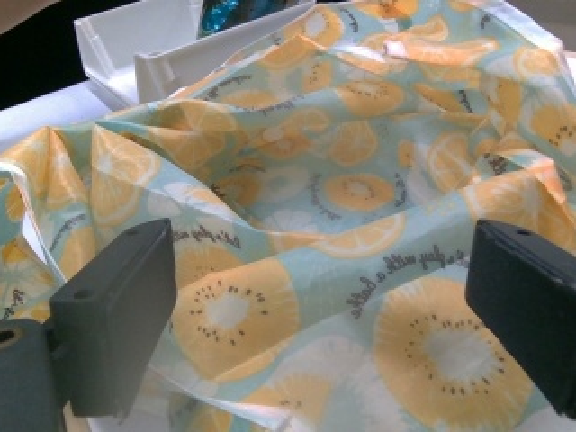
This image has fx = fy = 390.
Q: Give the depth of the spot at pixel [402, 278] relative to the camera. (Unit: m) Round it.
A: 0.11 metres.
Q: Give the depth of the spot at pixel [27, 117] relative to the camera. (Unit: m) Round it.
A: 0.50 metres.
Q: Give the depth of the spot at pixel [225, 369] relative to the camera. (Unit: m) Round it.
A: 0.11 metres.
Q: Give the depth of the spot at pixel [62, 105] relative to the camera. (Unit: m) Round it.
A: 0.51 metres.
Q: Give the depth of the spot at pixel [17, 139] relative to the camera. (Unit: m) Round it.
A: 0.45 metres.
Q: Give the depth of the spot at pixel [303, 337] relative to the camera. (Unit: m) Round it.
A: 0.11 metres.
